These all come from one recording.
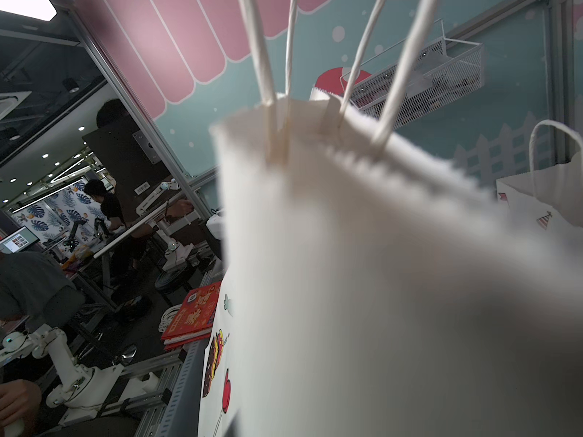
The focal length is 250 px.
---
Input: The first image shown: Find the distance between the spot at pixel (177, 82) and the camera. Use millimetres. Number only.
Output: 650
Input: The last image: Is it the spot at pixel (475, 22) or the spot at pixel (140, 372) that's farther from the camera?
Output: spot at pixel (140, 372)
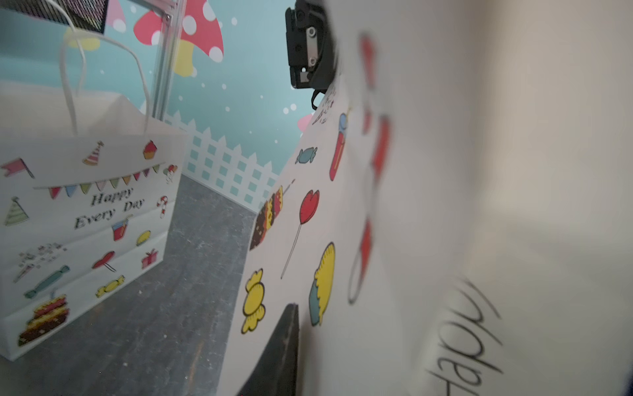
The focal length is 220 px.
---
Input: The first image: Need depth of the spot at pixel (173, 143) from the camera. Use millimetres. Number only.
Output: 725
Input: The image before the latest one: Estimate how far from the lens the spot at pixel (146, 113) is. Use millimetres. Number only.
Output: 684
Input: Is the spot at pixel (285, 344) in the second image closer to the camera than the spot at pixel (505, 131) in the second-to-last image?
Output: yep
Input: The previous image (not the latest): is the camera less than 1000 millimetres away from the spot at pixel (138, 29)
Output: yep
